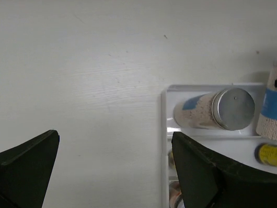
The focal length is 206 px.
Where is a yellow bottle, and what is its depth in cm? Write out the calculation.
Position in the image: (274, 154)
Opposite edges: (272, 165), (275, 145)
Apparent size = sqrt((275 - 272)**2 + (165 - 145)**2) = 20 px
Physical size ~ 3.8 cm
Distance = focal length * physical size / apparent size = 206 * 3.8 / 20 = 39.1 cm
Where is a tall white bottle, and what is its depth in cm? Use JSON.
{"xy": [217, 111], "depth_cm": 26.7}
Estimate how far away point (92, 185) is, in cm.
41.2
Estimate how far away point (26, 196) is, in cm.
10.2
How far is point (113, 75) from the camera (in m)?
0.425
